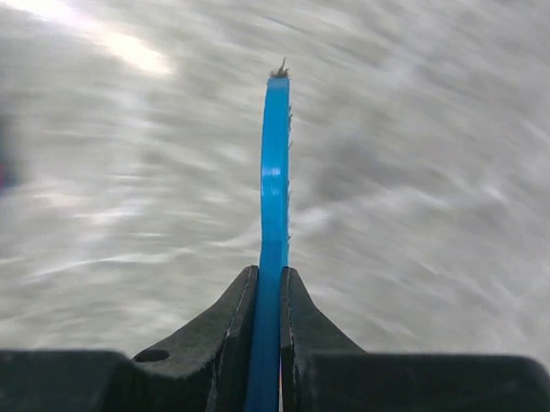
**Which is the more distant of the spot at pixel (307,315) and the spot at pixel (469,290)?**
The spot at pixel (469,290) lies farther out.

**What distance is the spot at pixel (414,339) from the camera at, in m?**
It's about 0.35 metres away.

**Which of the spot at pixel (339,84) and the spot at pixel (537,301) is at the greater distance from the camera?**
The spot at pixel (537,301) lies farther out.

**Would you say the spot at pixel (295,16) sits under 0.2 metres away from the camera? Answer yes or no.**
No

